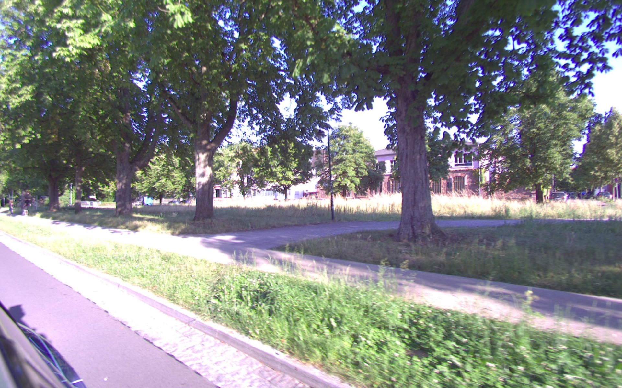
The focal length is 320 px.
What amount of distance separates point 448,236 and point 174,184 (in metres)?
61.8

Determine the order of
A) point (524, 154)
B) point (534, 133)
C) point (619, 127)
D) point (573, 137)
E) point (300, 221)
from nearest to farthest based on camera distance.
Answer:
point (300, 221), point (573, 137), point (534, 133), point (524, 154), point (619, 127)

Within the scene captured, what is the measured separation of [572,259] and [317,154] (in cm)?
1276

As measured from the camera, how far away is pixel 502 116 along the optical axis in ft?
31.5

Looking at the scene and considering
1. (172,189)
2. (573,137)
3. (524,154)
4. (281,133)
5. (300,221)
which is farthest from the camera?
(172,189)

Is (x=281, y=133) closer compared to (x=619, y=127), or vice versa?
(x=281, y=133)

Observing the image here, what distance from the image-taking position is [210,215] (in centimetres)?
1456

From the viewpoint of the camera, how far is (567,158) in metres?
23.1

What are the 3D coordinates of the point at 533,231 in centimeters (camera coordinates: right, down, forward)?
(567, 93, 805)

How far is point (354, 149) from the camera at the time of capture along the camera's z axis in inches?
1466

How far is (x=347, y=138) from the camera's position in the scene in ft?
126

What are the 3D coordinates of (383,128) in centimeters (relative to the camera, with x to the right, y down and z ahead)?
(292, -238, 1222)

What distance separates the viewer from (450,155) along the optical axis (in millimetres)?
9547

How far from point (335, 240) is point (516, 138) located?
24.7 metres

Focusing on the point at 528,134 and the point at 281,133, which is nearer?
the point at 281,133

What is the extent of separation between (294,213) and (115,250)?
1085 centimetres

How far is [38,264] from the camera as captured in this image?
7.69 m

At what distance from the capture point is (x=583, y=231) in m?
7.43

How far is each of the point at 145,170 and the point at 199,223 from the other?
1522cm

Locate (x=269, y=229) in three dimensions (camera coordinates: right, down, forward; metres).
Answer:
(-1.41, 1.36, 12.39)

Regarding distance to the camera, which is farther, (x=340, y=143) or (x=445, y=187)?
(x=445, y=187)

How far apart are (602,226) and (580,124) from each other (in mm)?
19700

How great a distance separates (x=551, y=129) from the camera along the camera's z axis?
79.6 ft
